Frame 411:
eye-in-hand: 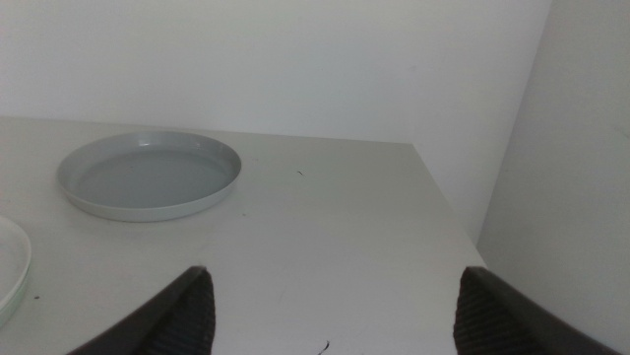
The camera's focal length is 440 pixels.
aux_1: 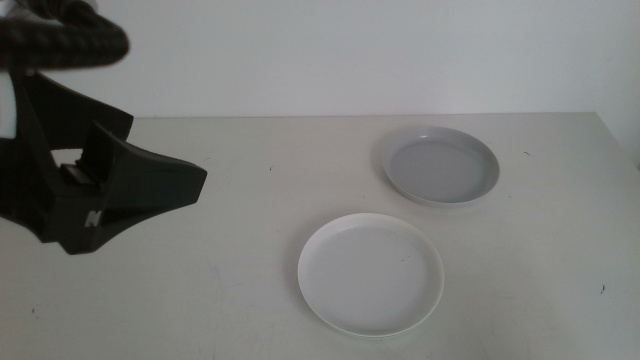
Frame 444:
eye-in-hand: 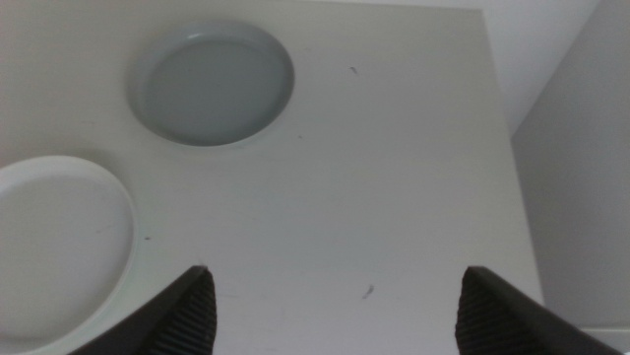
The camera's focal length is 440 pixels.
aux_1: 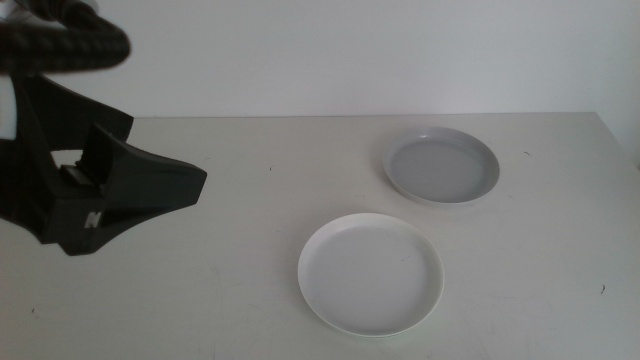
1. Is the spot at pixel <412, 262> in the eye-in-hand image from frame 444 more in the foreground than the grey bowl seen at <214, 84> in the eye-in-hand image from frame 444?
Yes
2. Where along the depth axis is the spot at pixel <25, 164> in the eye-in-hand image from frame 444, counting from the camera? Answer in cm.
Around 43.7 centimetres
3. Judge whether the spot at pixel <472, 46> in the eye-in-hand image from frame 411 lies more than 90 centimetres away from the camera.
No
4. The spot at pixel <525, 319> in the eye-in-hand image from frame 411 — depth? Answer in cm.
Around 8.7 centimetres
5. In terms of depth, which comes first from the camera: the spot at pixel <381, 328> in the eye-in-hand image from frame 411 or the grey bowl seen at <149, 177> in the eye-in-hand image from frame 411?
The spot at pixel <381, 328> in the eye-in-hand image from frame 411
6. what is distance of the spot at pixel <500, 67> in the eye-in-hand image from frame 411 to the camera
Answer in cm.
Around 62.9 centimetres
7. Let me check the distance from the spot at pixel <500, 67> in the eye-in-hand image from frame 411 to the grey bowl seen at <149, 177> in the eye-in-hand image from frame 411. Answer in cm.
Around 48.9 centimetres
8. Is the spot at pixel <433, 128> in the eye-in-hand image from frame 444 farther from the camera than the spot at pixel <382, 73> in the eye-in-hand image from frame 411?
No
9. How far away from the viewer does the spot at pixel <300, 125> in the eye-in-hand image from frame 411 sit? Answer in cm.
Around 65.4 centimetres
